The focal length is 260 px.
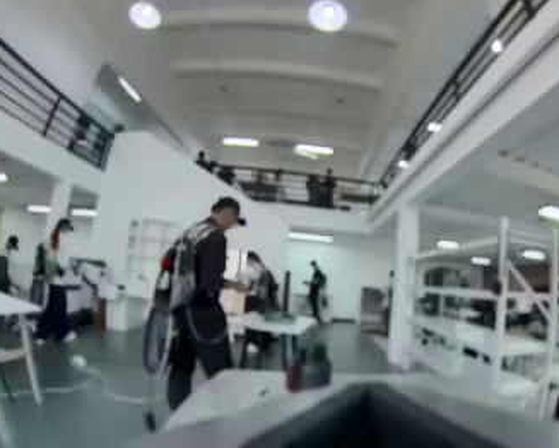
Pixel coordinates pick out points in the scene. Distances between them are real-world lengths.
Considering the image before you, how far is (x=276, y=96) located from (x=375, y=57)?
9.337 ft

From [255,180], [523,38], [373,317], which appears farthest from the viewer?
[255,180]

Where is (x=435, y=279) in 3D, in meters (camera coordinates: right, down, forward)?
(1.688, 0.600, 2.423)

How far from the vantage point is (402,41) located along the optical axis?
14.298 ft

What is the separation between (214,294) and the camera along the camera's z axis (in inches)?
65.96

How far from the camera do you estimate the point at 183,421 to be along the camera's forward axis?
0.621 meters

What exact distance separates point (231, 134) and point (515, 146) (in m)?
8.571

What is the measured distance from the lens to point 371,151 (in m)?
6.796

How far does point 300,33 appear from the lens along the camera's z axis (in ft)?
16.506

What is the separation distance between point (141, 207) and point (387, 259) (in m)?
5.344

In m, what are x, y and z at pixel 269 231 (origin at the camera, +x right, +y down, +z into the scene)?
(-0.179, 0.130, 4.517)

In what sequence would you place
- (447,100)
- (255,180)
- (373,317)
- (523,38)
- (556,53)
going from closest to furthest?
(556,53) → (523,38) → (447,100) → (373,317) → (255,180)

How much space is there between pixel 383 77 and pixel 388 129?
4.316ft

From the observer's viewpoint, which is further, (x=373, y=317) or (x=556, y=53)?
(x=373, y=317)

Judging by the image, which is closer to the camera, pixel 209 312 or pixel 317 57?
pixel 209 312

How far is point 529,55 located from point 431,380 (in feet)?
6.316

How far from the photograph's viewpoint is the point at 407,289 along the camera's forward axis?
3.053 m

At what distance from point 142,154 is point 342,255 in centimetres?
474.3

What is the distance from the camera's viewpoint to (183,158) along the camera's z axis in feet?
15.862

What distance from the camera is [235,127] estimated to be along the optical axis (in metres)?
8.645

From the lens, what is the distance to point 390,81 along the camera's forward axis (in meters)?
5.113

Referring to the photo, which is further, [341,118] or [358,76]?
[341,118]

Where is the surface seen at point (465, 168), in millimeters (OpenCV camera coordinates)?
(1735, -599, 2030)
